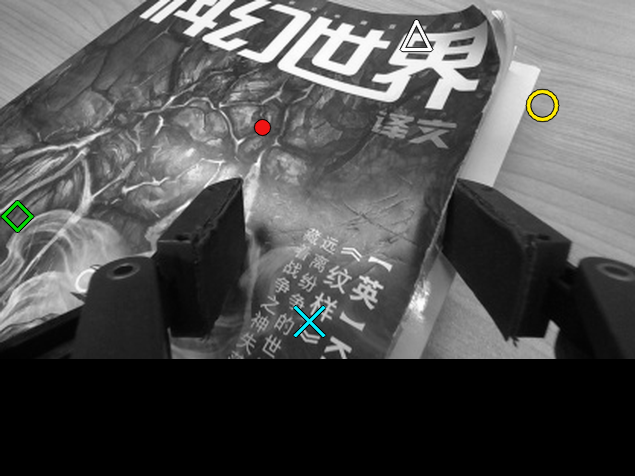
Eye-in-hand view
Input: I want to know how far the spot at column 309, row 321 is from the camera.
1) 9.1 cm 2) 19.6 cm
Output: 1)
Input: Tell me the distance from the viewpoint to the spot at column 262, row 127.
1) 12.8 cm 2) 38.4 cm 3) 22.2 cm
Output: 1)
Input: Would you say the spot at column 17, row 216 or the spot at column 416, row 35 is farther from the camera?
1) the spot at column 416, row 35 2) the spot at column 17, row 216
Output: 1)
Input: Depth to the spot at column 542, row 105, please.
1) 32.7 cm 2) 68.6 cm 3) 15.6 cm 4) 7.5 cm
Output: 3)
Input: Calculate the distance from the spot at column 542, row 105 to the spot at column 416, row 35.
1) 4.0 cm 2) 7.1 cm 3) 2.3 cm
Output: 2)
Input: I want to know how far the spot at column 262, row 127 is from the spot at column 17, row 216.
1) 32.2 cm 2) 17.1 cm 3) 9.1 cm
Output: 3)
